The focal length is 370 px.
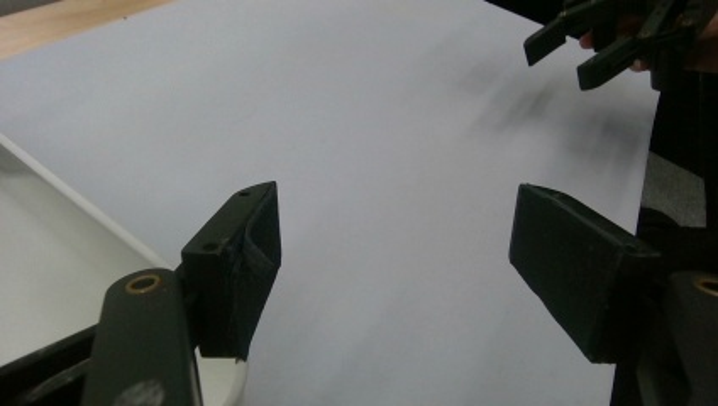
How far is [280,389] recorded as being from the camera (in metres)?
0.183

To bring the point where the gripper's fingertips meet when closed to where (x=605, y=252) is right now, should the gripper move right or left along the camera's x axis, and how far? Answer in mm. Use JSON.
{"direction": "right", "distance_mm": 38}

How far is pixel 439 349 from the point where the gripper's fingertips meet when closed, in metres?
0.129

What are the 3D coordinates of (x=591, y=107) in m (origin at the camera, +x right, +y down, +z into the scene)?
(0.256, -0.103, 0.396)

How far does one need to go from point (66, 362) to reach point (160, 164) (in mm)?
223

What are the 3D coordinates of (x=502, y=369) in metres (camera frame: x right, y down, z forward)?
(0.083, 0.096, 0.208)

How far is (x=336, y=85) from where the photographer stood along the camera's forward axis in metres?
0.349

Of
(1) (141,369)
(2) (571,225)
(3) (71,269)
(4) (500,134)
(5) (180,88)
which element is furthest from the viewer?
(4) (500,134)

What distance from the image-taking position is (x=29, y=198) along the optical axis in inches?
8.79

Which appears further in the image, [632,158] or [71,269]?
[632,158]

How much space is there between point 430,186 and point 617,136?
23.2 cm

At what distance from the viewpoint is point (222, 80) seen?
325 mm

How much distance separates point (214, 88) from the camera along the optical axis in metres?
0.317

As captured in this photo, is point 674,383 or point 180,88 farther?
point 180,88

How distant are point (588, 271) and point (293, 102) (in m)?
0.287

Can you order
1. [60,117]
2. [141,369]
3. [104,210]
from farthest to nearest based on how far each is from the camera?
[60,117], [104,210], [141,369]

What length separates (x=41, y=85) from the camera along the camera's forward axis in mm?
285

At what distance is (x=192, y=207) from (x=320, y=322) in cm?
11.4

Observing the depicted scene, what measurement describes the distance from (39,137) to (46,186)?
0.049 meters

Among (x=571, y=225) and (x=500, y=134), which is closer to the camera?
(x=571, y=225)

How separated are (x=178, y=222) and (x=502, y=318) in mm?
212

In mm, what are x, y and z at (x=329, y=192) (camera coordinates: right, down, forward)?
(-20, -7, 267)

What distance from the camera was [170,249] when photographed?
21.9 centimetres

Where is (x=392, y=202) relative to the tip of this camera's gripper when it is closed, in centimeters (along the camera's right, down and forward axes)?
(1.5, -0.7, 15.8)

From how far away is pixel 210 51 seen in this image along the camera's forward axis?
13.74 inches

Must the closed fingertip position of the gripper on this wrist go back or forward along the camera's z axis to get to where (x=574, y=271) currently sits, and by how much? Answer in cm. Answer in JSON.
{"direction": "back", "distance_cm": 3.3}

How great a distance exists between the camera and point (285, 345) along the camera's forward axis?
19.6 cm
